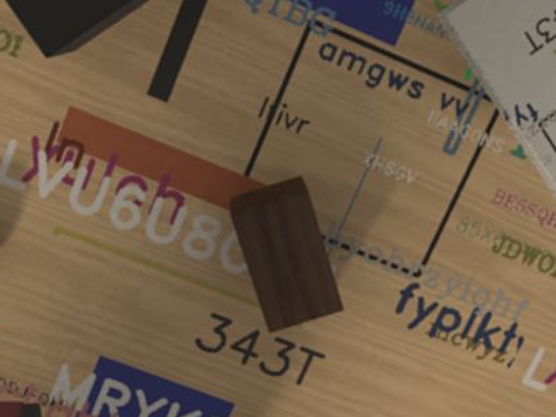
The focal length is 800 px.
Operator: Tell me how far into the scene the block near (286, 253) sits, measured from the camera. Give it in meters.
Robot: 0.252 meters
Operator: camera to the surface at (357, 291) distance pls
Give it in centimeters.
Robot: 28.4 centimeters
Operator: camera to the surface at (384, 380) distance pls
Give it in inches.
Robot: 11.5 inches
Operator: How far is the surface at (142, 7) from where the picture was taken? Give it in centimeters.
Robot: 25.6 centimeters
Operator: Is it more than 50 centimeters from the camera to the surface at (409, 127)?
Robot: No
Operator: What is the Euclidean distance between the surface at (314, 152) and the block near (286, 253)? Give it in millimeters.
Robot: 40 millimeters
